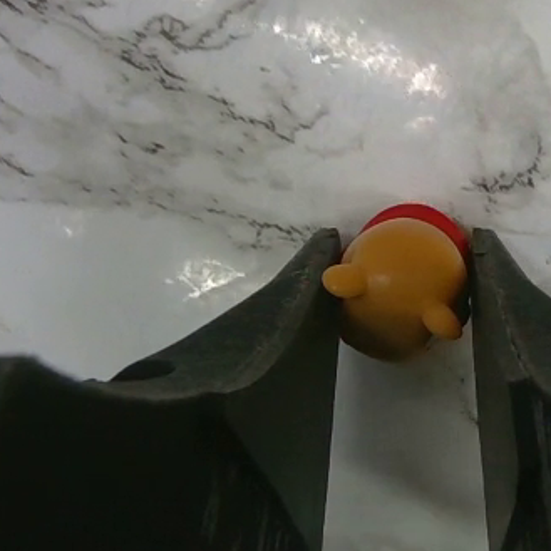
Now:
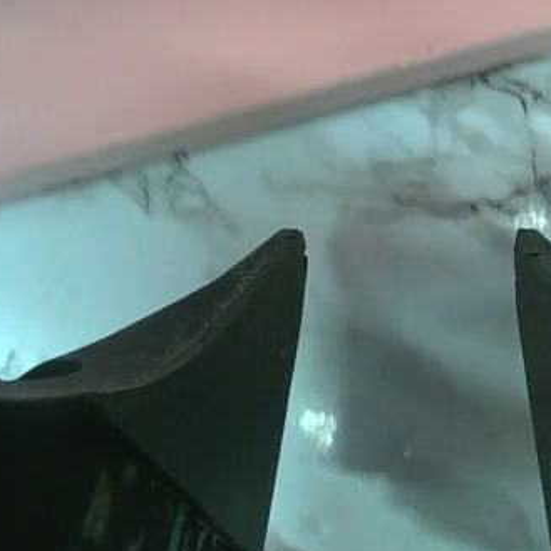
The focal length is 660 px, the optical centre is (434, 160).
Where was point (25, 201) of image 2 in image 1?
out of view
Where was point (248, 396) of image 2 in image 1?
on the gripper
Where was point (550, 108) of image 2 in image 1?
out of view
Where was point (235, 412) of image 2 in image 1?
on the gripper
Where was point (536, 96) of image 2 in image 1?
out of view
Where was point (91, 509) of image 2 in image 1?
on the gripper
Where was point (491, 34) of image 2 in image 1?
out of view
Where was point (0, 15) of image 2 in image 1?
out of view
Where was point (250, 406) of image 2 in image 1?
on the gripper
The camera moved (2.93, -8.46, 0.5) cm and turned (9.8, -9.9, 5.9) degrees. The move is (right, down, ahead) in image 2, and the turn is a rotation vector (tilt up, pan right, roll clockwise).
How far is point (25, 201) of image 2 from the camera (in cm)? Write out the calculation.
Match in image 1: out of view, so can't triangulate
Depth by eye: about 18.7 cm
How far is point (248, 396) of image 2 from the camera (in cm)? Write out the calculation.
Match in image 1: it moves with the camera, so can't triangulate
Depth by eye: about 10.5 cm
